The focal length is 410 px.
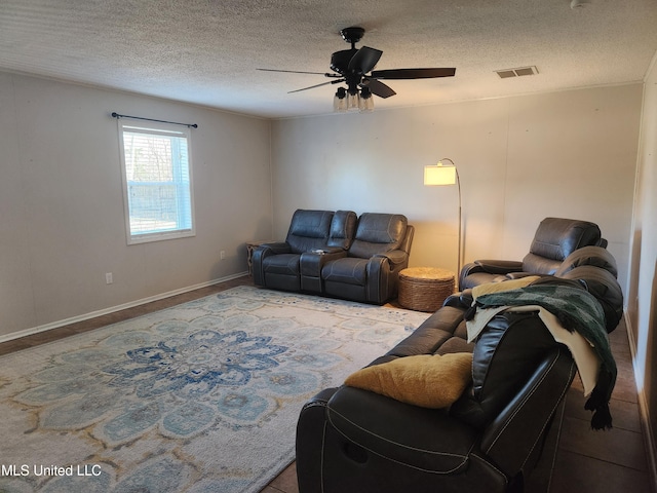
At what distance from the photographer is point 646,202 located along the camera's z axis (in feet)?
11.1

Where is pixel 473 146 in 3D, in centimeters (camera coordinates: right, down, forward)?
(181, -125, 517)

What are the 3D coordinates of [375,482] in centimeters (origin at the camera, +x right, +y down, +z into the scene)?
(16, 83, 146)

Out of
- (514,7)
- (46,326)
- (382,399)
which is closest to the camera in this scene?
(382,399)

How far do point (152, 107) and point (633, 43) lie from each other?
4737mm

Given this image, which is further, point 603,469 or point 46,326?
point 46,326

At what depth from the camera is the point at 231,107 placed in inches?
223

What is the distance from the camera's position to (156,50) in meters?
3.18

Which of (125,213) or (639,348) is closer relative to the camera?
(639,348)

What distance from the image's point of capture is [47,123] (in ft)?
13.1

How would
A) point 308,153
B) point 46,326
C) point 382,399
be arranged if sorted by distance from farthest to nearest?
point 308,153 > point 46,326 > point 382,399

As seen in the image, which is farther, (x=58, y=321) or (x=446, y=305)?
(x=58, y=321)

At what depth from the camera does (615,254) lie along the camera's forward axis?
14.7 feet

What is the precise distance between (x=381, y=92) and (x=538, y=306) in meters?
2.50

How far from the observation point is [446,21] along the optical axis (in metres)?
2.63

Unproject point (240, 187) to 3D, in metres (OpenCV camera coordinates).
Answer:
(-1.33, -0.90, 6.30)

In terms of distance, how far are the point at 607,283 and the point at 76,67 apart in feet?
13.9

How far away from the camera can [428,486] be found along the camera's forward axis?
53.5 inches

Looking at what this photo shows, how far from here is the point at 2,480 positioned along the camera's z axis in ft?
6.47

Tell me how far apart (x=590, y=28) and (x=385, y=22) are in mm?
1371

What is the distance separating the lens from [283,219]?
22.6 feet

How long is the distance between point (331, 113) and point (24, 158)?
152 inches

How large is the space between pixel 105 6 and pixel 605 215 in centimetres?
490
